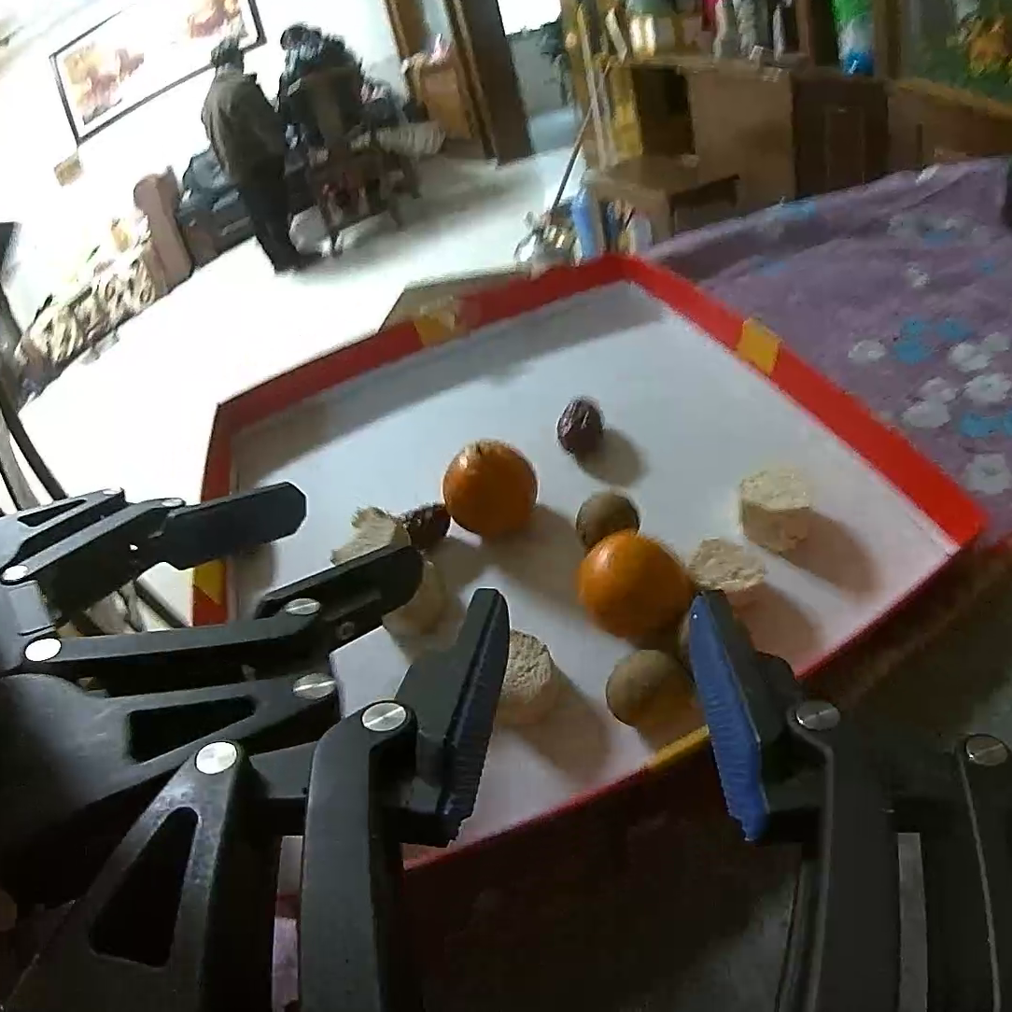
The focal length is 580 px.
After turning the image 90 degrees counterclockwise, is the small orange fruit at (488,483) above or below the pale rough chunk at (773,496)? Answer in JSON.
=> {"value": "below"}
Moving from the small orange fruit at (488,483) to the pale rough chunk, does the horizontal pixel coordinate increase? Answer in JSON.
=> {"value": "yes"}
